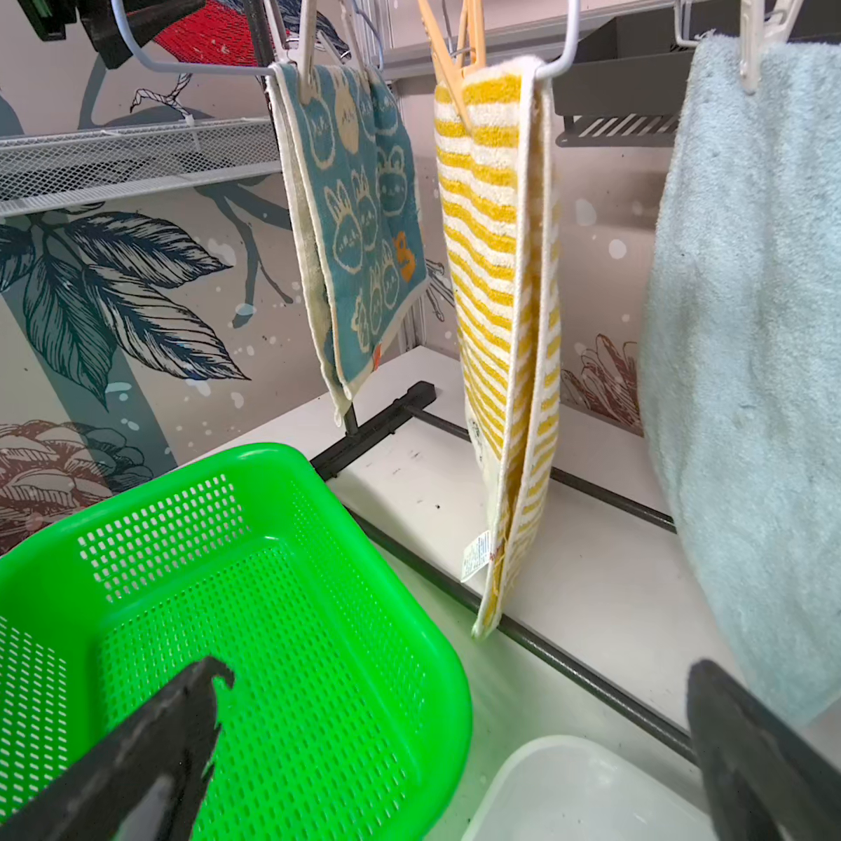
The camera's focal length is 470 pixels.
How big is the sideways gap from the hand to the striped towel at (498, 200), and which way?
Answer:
2.1 cm right.
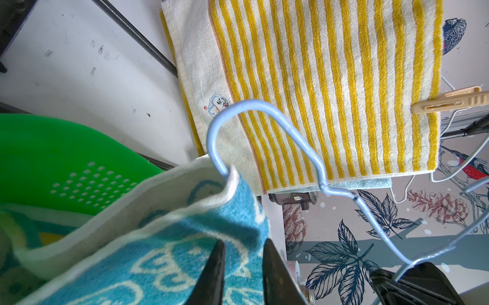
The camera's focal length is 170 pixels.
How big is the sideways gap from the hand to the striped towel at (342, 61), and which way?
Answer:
11.8 cm right.
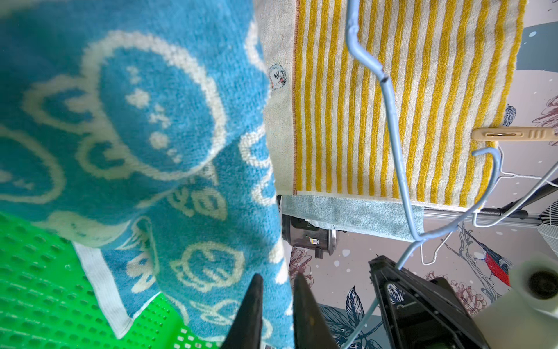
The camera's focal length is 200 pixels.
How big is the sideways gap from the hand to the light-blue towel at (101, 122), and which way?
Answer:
6.3 cm left.
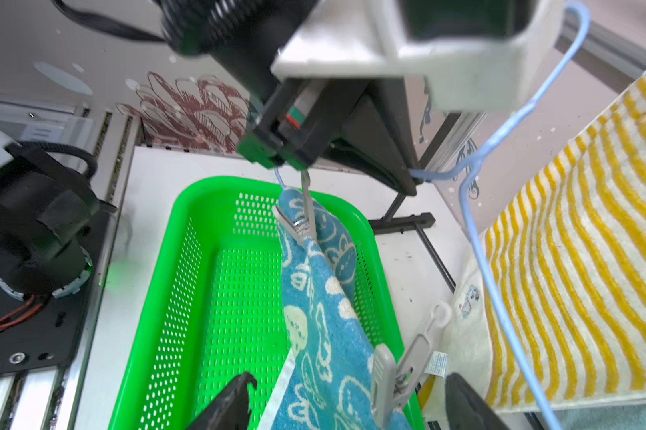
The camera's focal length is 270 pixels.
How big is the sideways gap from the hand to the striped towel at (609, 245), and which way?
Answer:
23.0 cm right.
